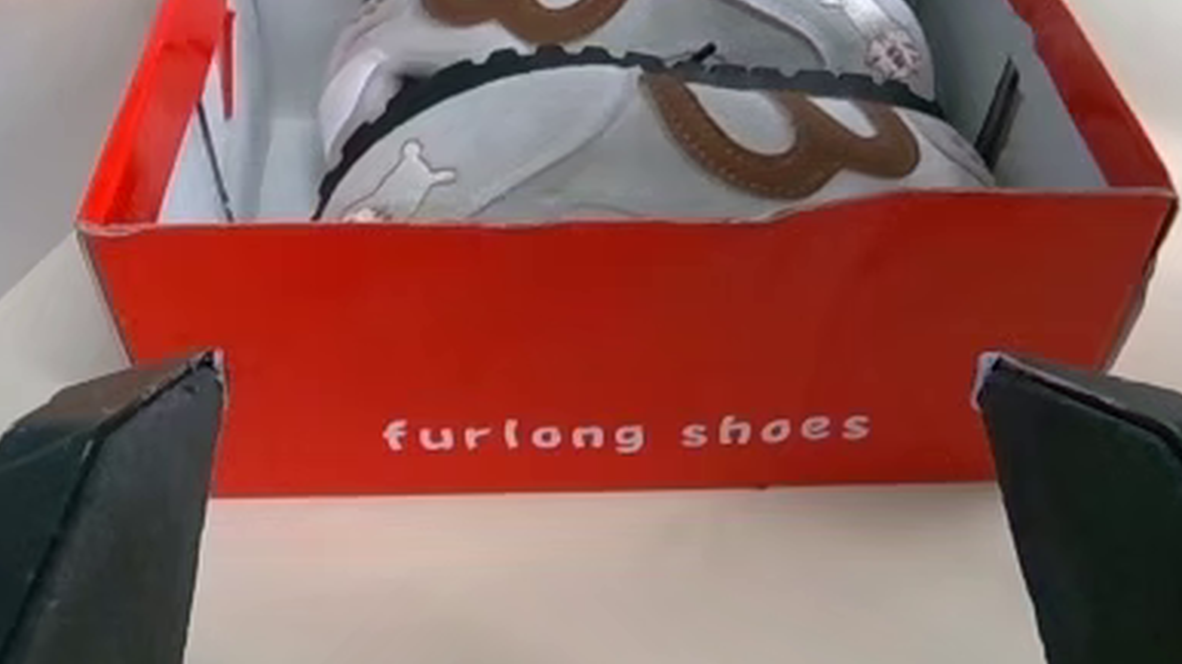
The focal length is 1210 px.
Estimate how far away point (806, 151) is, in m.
0.24
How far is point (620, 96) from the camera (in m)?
0.24
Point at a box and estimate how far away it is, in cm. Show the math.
Pixel: (760, 396)
Endpoints: (80, 230), (1126, 105)
Span in the image = √((1126 - 80)² + (230 - 105)²) = 1053 px
True span ≈ 19.2 cm
Distance = focal length · true span / span in the image = 1210 · 19.2 / 1053 = 22.1 cm
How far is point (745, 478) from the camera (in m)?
0.25
